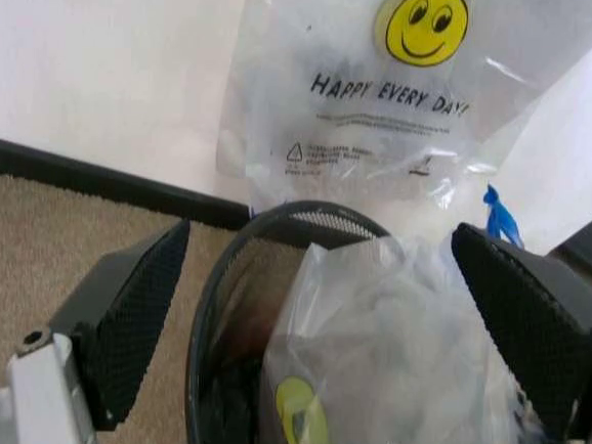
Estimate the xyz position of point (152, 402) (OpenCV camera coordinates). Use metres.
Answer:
(-0.186, 0.176, 0.425)

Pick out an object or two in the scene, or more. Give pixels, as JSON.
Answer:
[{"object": "trash bin", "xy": [236, 319]}]

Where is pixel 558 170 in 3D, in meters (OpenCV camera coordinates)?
(0.410, -0.060, 0.519)

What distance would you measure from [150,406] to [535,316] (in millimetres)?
448

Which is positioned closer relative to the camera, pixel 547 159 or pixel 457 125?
pixel 457 125

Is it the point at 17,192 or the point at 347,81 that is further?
the point at 17,192

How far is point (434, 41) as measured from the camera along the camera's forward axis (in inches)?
13.12

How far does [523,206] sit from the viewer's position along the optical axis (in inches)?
22.58

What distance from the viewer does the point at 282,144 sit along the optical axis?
335 mm

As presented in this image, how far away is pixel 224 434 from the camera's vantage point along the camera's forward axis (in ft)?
1.424

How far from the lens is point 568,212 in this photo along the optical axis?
592mm

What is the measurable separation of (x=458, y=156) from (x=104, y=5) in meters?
0.436

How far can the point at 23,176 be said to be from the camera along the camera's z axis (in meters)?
0.483

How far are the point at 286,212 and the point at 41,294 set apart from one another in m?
0.359

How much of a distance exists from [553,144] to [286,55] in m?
0.431

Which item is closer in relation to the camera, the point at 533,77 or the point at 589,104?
the point at 533,77

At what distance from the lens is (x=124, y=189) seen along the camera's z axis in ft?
1.680

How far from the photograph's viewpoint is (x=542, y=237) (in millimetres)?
641
